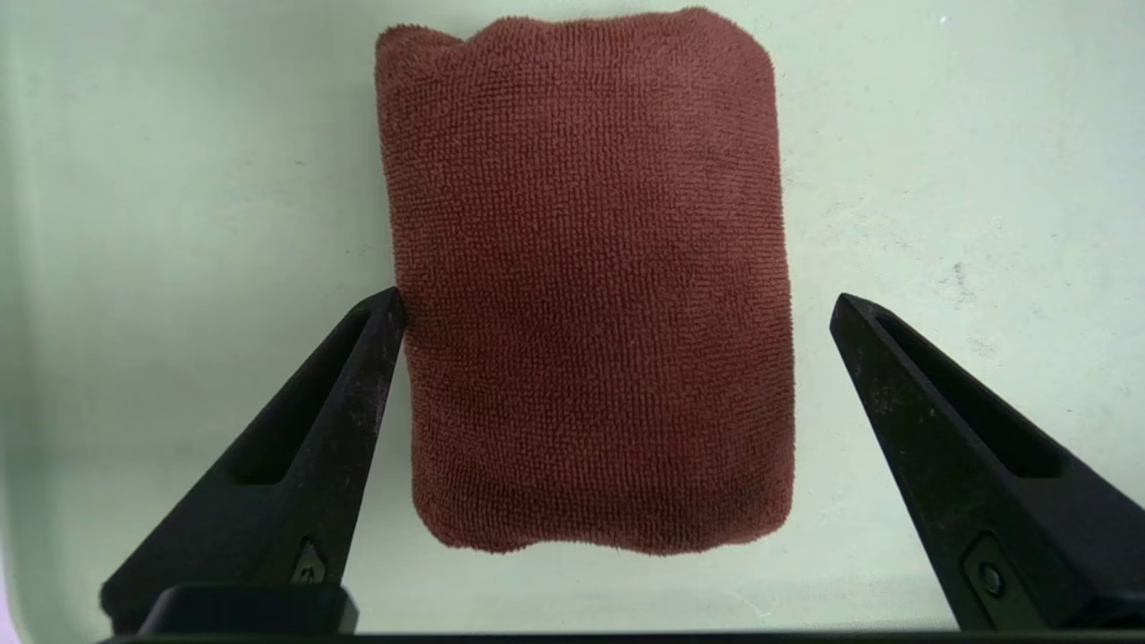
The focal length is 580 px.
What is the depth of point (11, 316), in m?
0.160
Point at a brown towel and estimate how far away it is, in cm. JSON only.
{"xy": [582, 137], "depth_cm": 10.9}
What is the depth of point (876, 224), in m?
0.163
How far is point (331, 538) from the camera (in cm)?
8.1
